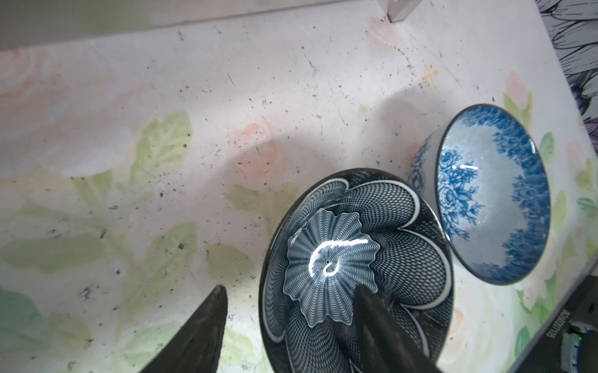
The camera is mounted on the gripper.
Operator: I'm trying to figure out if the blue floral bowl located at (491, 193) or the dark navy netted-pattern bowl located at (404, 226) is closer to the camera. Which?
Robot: Of the two, the blue floral bowl located at (491, 193) and the dark navy netted-pattern bowl located at (404, 226), the one nearest the camera is the dark navy netted-pattern bowl.
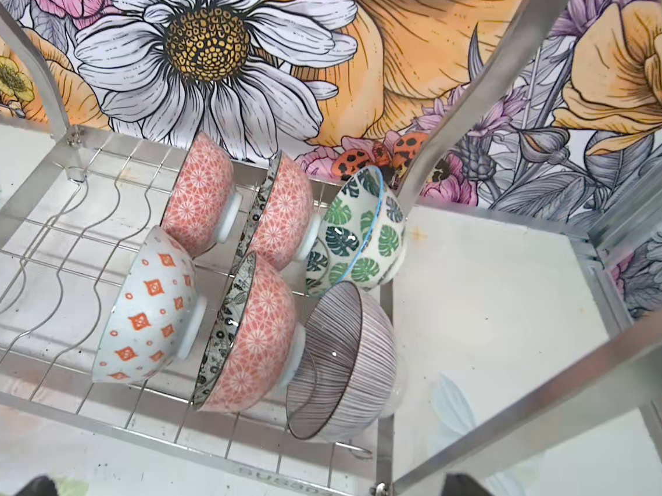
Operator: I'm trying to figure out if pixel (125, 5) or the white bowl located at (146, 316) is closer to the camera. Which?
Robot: Of the two, pixel (125, 5) and the white bowl located at (146, 316), the one nearest the camera is the white bowl located at (146, 316).
